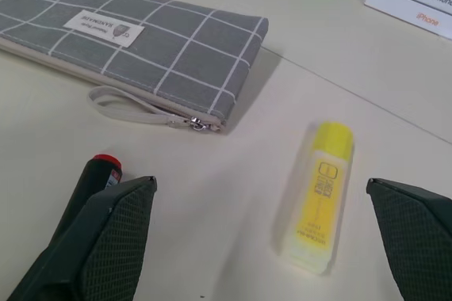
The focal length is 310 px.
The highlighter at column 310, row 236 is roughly 2.6 cm across.
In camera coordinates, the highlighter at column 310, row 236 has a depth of 16.7 cm.
